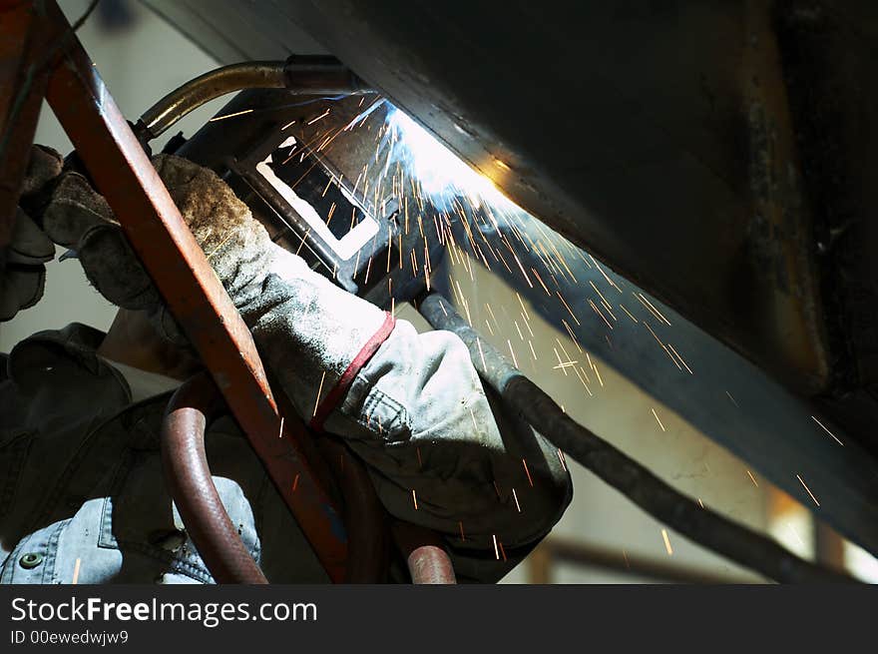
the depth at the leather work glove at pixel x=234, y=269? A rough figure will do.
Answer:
123 cm
